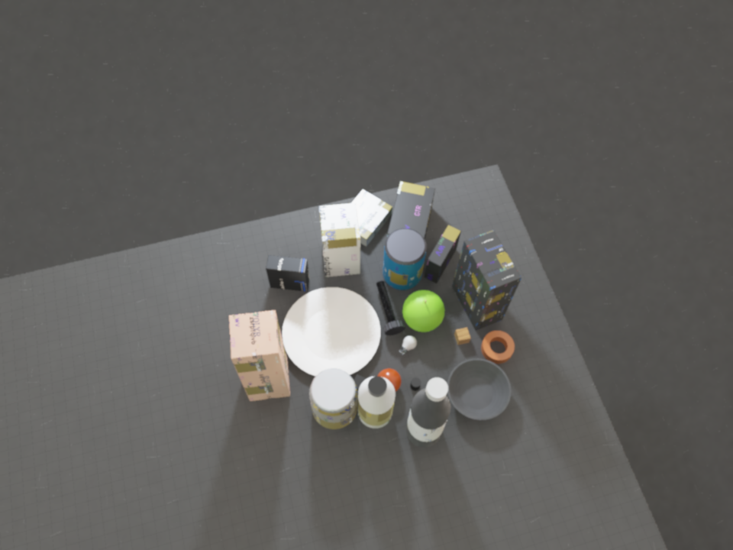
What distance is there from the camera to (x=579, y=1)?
284.2 cm

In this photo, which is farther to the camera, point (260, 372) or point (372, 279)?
point (372, 279)

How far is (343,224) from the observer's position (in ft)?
4.094

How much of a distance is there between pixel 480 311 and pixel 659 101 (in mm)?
1770

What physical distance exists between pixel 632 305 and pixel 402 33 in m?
1.332

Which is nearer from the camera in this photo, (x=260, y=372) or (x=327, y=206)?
(x=260, y=372)

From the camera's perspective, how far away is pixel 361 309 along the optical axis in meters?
1.312

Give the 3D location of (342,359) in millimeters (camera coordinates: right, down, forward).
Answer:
(-43, 150, 1275)

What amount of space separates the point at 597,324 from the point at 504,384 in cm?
108.4

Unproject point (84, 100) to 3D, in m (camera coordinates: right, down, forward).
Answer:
(-1.015, -0.628, 2.584)

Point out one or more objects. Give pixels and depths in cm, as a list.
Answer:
- can (404, 258): 125.0 cm
- box (259, 354): 105.9 cm

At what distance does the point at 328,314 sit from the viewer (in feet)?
4.317

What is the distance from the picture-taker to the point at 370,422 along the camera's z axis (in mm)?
1195

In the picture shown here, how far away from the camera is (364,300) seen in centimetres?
131.7

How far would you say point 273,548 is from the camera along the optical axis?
1137 millimetres

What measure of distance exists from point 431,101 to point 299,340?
155.1 cm

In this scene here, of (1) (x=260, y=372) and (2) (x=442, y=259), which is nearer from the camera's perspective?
(1) (x=260, y=372)

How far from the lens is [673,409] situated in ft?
6.873
